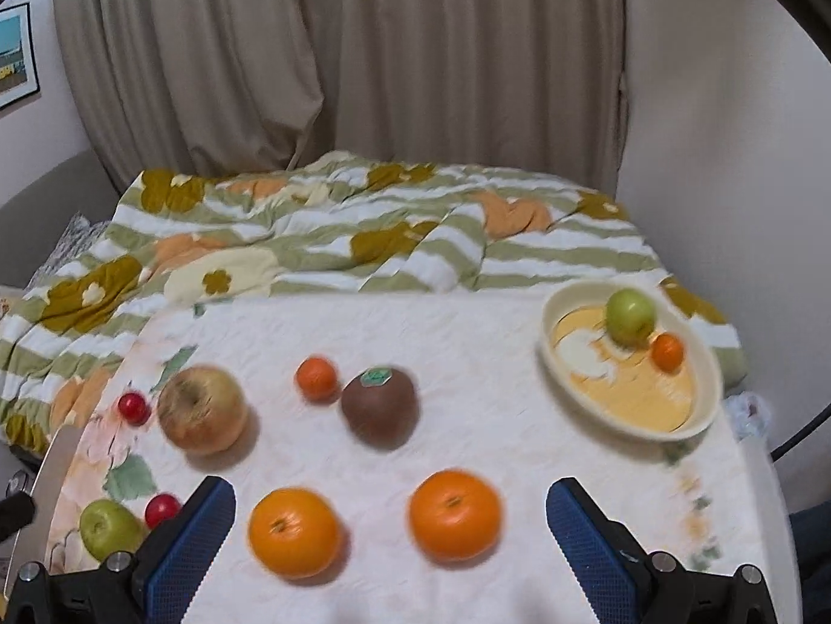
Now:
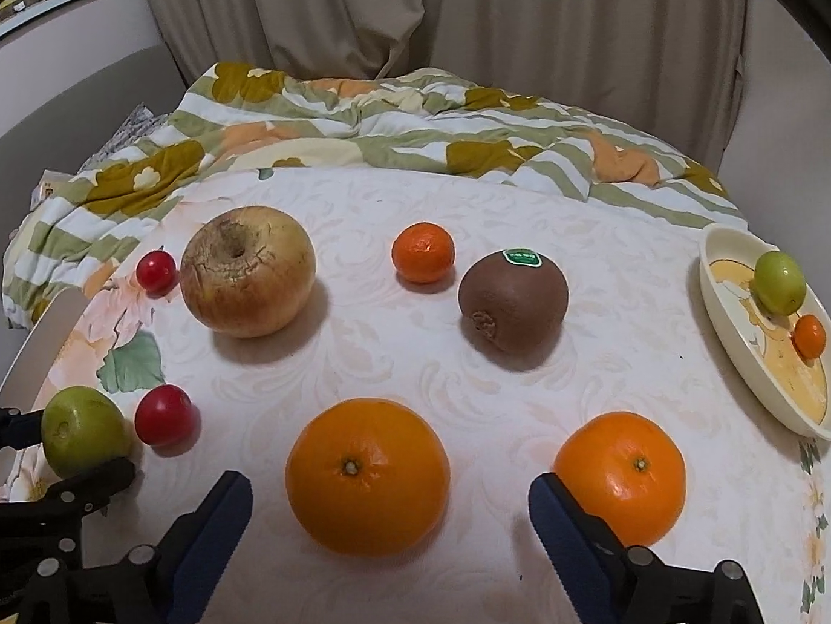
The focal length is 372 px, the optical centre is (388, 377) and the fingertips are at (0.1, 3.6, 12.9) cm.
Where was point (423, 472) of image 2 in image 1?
[321, 526]
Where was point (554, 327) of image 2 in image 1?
[410, 416]
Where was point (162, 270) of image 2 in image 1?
[138, 408]
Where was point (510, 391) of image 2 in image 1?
[384, 465]
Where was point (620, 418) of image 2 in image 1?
[442, 474]
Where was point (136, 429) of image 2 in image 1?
[147, 525]
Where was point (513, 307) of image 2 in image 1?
[371, 415]
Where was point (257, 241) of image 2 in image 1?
[205, 393]
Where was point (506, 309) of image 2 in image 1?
[367, 417]
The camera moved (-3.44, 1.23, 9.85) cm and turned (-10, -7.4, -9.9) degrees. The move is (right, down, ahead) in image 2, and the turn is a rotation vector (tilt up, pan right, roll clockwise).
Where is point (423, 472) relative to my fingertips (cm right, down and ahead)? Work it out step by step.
Same point in image 1: (321, 526)
Lens distortion: too large to triangulate
Estimated depth ~ 11.6 cm
Right of the camera = (x - centre x) * depth / focal length = (423 - 388) * 11.6 / 372 = 1.1 cm
Down from the camera = (y - centre y) * depth / focal length = (472 - 377) * 11.6 / 372 = 3.0 cm
From the fingertips = (right, down, depth) - fingertips = (1.1, 3.0, 11.6) - (0.1, 3.6, 12.9) = (1.0, -0.6, -1.3) cm
If I closed now, would that point be between the fingertips? yes
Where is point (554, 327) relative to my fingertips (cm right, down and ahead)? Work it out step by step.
Same point in image 1: (410, 416)
Lens distortion: too large to triangulate
Estimated depth ~ 16.6 cm
Right of the camera ~ 8.0 cm
Down from the camera ~ -2.4 cm
From the fingertips = (right, down, depth) - fingertips = (8.0, -2.4, 16.6) - (0.1, 3.6, 12.9) = (7.9, -6.0, 3.7) cm
If I closed now, would that point be between the fingertips? no
